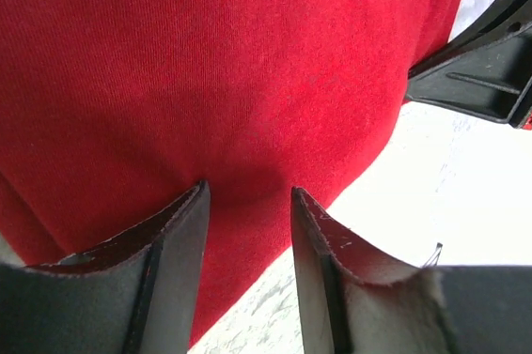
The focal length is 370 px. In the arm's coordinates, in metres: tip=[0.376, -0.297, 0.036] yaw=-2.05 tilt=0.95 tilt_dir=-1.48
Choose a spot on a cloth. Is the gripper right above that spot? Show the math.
Cloth: pixel (146, 60)
Going straight down, the gripper lands at: (231, 185)
Error right in the image ≈ -0.034 m
Error up in the image ≈ 0.056 m
Image right, in the arm's axes = (cos(yaw), sin(yaw)) = (cos(-2.05), sin(-2.05)) = (-0.461, -0.887)
Image up, in the arm's axes = (-sin(yaw), cos(yaw)) = (0.887, -0.461)
Move = error right · image right + error up · image up = -0.034 · (-0.461, -0.887) + 0.056 · (0.887, -0.461) = (0.065, 0.004) m
Goal = tip + move = (0.376, -0.297) + (0.065, 0.004) = (0.441, -0.293) m
Length of the move = √(0.065² + 0.004²) = 0.065 m
Lined up (within 0.02 m)? 0.065 ≥ 0.02, so no
